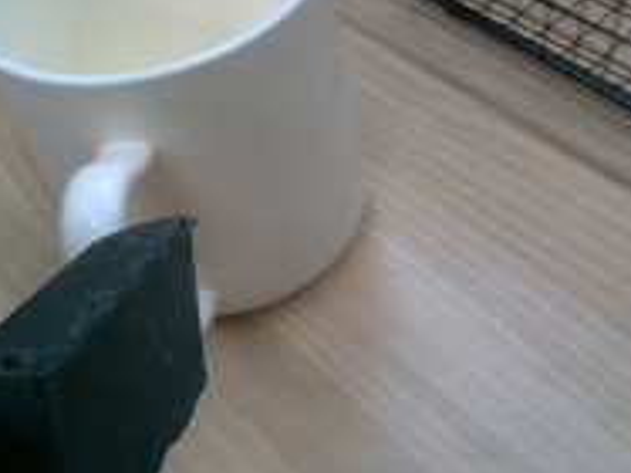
I want the depth gap: how far behind pixel (268, 113) is pixel (366, 82) in mm?

Looks like 106 mm.

Which is closest to the camera between pixel (190, 143) and pixel (416, 211)?

Pixel (190, 143) sits closer.

Tell me the distance from the viewpoint to pixel (541, 437). Give it in mm.

About 179 mm from the camera.

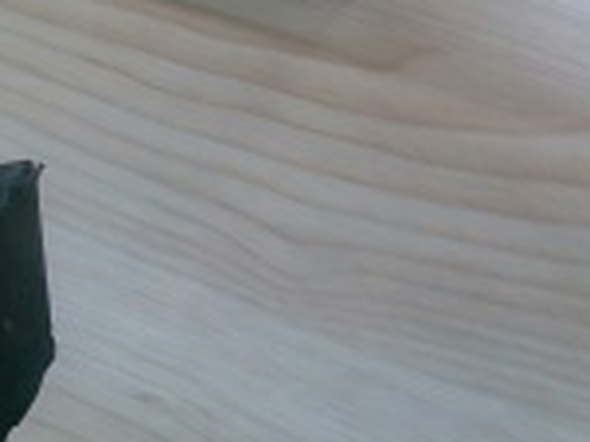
I want the depth gap: how far behind pixel (505, 350) is pixel (29, 13) in mm?

Looks like 48 mm.

Which is closest to the camera between pixel (248, 115) and pixel (388, 346)?

Pixel (388, 346) sits closer.

Tell me the distance from the viewpoint to pixel (298, 330). Give it in mm.

About 180 mm from the camera.

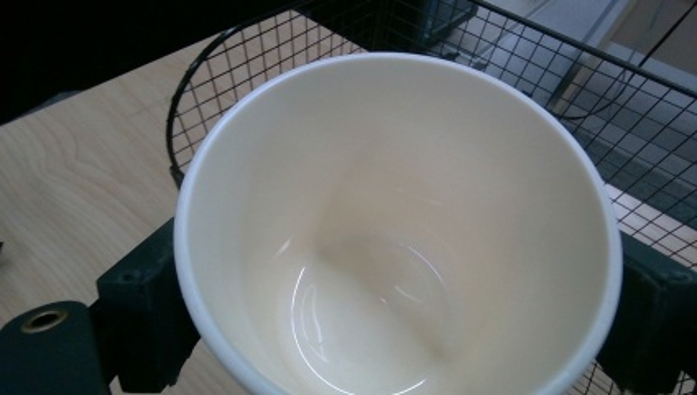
Which is closest to the camera between pixel (38, 234) and pixel (632, 35)?

Pixel (38, 234) sits closer.

Tell me the distance from the viewpoint to pixel (627, 40). Give it in mm.

About 1204 mm from the camera.

